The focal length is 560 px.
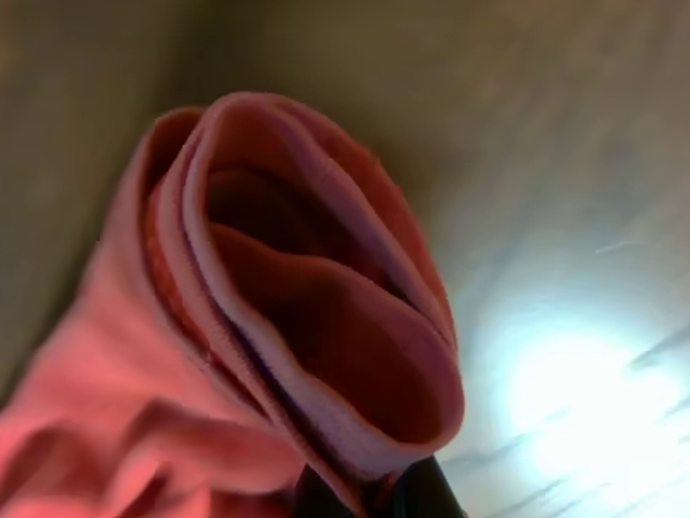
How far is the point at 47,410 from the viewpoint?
8.47 inches

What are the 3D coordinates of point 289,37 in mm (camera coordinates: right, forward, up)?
(-16, 164, 64)

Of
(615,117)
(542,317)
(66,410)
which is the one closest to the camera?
(615,117)

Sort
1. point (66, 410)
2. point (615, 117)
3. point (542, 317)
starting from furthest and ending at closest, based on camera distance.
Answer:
1. point (66, 410)
2. point (542, 317)
3. point (615, 117)

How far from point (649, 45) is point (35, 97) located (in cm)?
18.4

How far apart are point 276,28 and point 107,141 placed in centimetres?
6.6

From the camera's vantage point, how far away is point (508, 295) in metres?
0.181

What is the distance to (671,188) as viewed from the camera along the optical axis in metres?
0.163

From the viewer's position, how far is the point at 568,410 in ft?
0.630

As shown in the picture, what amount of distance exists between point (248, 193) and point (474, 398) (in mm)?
109

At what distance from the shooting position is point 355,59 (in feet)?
0.538

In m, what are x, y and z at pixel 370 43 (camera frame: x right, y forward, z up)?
(0.008, 0.162, 0.062)

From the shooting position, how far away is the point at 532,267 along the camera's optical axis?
17.7 cm

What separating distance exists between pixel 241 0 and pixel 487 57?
0.237 feet

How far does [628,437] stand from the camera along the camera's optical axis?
0.193 meters

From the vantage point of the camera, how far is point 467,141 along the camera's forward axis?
0.167m

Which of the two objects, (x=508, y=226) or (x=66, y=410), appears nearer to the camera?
(x=508, y=226)

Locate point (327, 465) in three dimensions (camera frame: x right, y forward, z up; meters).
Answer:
(-0.002, 0.083, -0.031)

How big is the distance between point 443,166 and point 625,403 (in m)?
0.105

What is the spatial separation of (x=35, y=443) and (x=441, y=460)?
6.25 inches

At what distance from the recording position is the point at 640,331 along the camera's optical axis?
179 mm

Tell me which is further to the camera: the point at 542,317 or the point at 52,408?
the point at 52,408

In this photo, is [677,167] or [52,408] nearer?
[677,167]
